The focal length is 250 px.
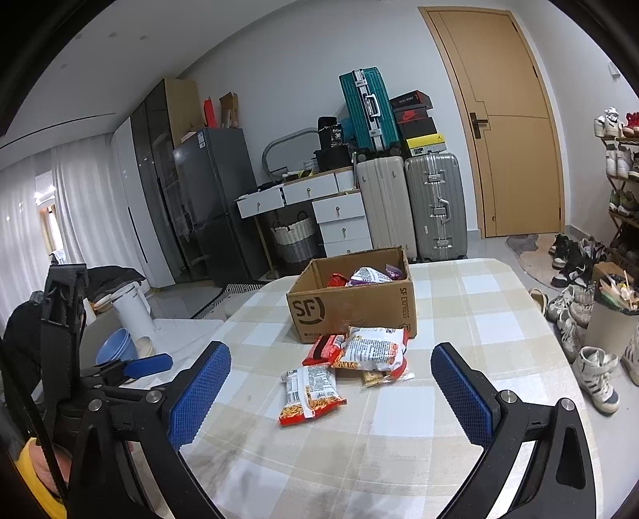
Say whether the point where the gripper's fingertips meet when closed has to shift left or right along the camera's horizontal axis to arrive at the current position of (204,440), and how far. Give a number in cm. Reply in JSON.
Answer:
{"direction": "left", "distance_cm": 17.2}

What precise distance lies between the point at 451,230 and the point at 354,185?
2.358 feet

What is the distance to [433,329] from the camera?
0.36m

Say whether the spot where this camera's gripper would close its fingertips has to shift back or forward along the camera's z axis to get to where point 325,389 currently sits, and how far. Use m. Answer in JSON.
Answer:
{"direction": "forward", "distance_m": 0.134}

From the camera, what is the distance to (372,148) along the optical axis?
4.860 feet

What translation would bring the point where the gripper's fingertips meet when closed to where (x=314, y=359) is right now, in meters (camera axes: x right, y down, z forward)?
(-0.025, 0.083, 0.209)

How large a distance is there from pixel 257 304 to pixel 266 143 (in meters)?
1.97

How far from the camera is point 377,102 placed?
134.3cm

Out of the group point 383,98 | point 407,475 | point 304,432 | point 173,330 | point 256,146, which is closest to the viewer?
point 407,475

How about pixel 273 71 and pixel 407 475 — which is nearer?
pixel 407 475

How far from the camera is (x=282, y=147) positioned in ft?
6.53

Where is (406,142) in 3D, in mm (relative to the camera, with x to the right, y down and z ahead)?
(498, -892, 1404)

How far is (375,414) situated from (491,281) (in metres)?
0.37

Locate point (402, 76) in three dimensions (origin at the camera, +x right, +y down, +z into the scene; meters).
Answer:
(0.569, -1.605, 1.408)

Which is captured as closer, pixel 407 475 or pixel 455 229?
pixel 407 475

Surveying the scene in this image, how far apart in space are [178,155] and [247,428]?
2.42 meters

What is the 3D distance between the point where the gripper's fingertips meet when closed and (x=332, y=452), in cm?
17.4

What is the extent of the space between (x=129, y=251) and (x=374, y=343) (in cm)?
349.5

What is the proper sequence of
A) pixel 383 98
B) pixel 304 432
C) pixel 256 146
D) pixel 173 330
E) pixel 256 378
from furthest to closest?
pixel 256 146, pixel 383 98, pixel 173 330, pixel 256 378, pixel 304 432

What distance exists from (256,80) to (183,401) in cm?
262.6

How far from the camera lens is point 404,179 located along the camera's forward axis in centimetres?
144.1

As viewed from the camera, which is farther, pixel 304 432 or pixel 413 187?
pixel 413 187

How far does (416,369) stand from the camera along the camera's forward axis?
0.30 m

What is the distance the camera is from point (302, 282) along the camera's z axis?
0.44 meters

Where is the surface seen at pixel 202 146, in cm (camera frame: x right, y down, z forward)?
(-109.1, -110.1, 165.4)

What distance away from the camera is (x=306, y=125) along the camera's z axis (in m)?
1.83

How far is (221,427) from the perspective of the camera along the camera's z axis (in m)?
0.27
